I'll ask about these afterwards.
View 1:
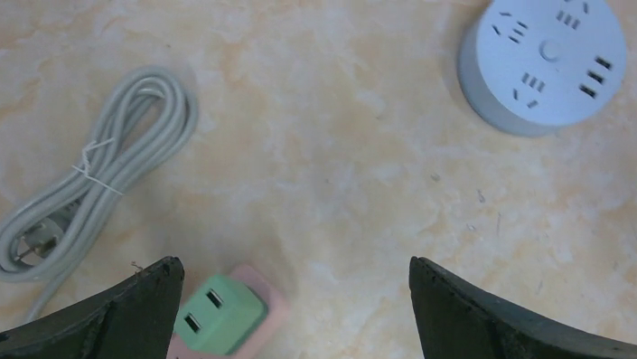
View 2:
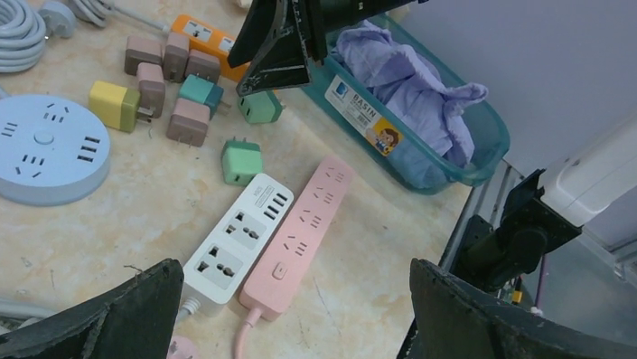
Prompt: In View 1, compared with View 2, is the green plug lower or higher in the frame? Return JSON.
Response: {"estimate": "lower"}

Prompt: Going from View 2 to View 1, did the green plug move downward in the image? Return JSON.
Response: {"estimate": "yes"}

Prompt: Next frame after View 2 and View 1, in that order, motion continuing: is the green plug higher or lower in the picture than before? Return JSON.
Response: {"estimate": "lower"}

